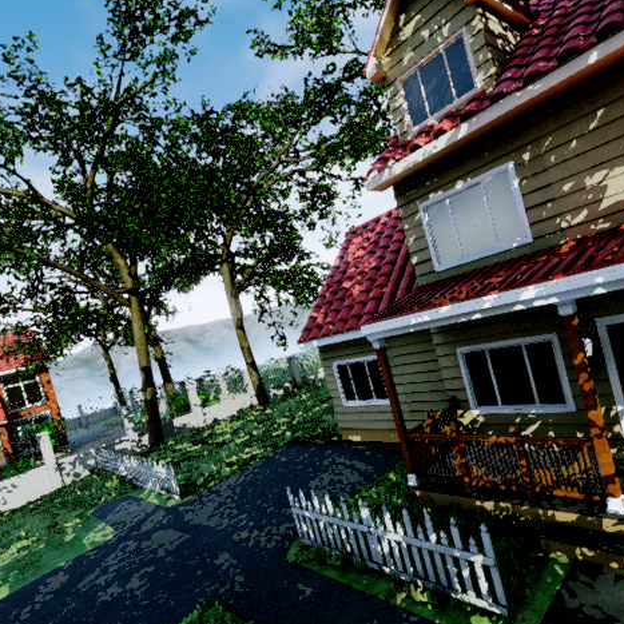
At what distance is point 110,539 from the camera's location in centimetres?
1074

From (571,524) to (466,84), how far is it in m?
7.19

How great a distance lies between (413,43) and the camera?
320 inches

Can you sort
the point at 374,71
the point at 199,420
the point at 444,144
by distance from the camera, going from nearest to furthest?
the point at 444,144, the point at 374,71, the point at 199,420

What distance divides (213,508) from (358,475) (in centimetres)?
384

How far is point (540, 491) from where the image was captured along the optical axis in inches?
228

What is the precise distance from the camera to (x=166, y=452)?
18344 millimetres

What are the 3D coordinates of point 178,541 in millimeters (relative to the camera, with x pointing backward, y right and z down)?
(-9330, -2885, 5054)

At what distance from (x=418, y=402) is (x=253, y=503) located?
4754 millimetres

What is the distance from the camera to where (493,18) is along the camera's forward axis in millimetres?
7454

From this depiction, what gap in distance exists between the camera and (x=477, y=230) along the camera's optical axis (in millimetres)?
7818

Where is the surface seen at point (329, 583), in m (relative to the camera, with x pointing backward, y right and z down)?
(-6.18, 0.28, 4.07)

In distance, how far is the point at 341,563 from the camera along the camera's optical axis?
21.6 feet

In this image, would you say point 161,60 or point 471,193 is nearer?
point 471,193

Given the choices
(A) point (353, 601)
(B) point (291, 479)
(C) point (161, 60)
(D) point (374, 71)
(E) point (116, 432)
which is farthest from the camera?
(E) point (116, 432)

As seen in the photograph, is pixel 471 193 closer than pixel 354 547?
No

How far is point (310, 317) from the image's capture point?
531 inches

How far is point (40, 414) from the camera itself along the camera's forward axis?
3013 centimetres

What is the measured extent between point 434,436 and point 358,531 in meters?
2.01

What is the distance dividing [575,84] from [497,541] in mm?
6733

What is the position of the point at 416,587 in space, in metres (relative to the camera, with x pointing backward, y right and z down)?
(-5.43, 1.40, 3.69)

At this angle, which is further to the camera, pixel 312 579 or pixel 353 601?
pixel 312 579

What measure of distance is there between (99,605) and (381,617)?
17.9ft
